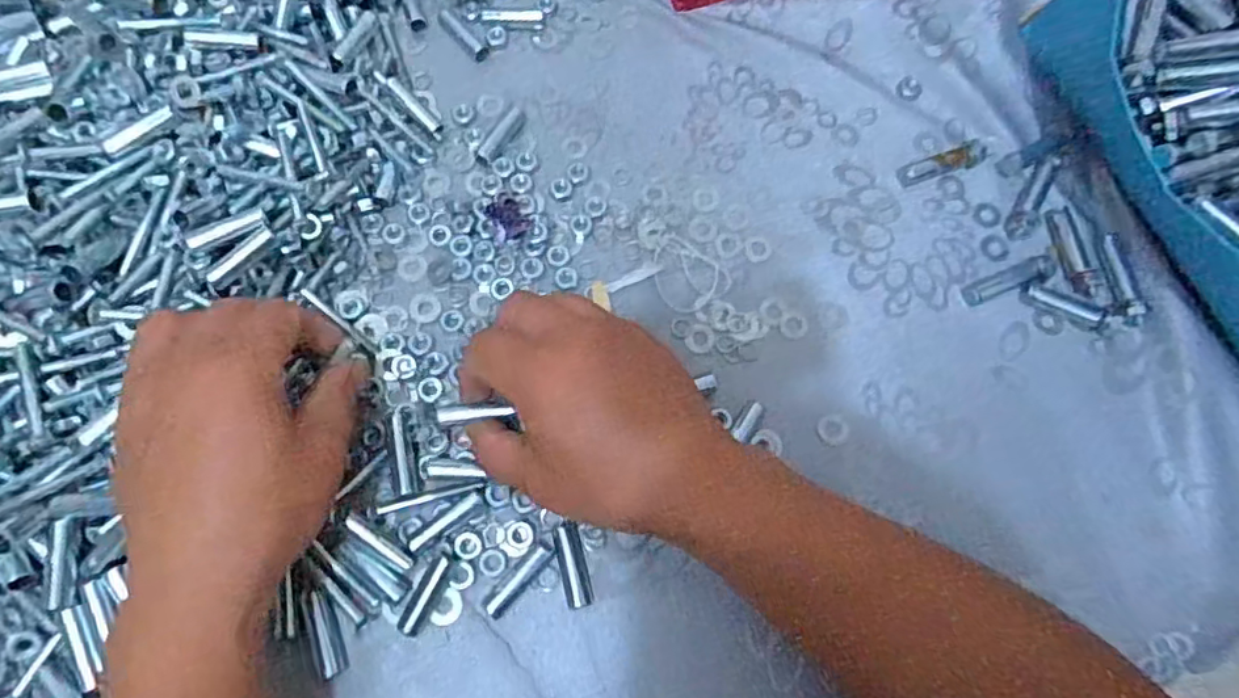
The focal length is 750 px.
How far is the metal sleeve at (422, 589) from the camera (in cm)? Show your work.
Edge pixels: (447, 552), (403, 635)
Real size ≈ 4.4 cm
Size in pixels = √((447 − 403)² + (635 − 552)²) = 94 px
Distance = focal length × real size / size in pixels = 750 × 4.4 / 94 = 35.1 cm
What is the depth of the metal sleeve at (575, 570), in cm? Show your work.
Edge pixels: (563, 520), (581, 608)
Real size ≈ 4.3 cm
Size in pixels = √((581 − 563)² + (608 − 520)²) = 90 px
Distance = focal length × real size / size in pixels = 750 × 4.3 / 90 = 35.8 cm
